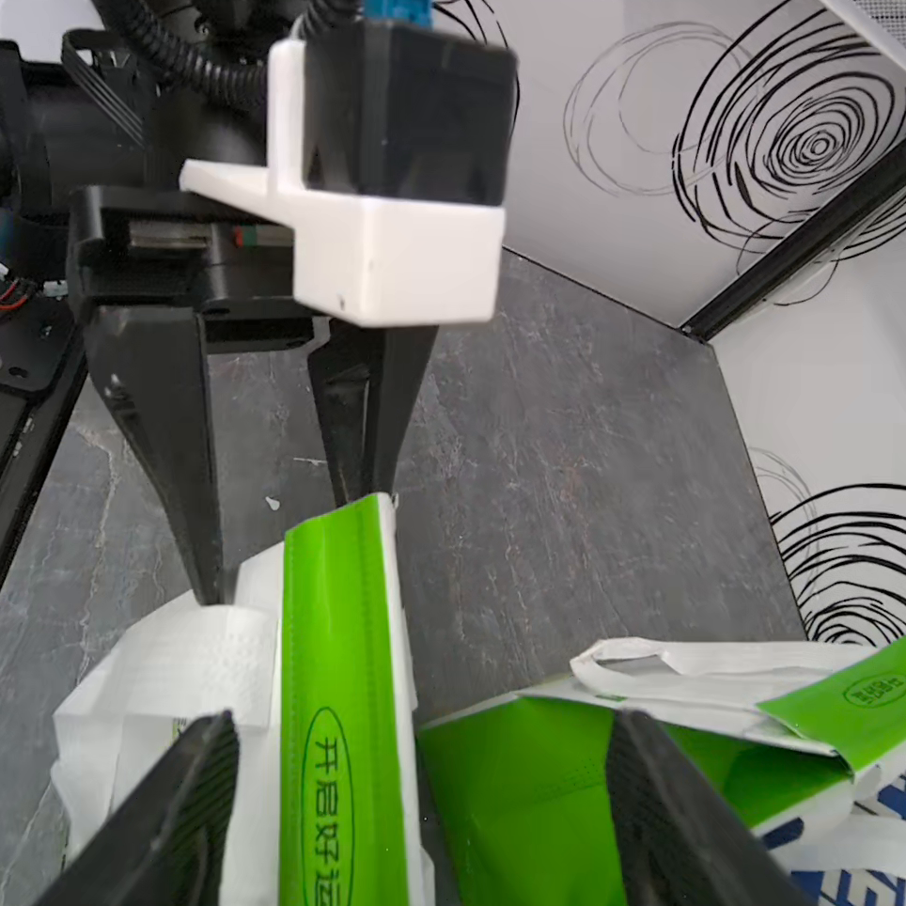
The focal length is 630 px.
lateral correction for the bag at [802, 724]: Right
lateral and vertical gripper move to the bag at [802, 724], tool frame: 12.1 cm to the right, 9.5 cm down
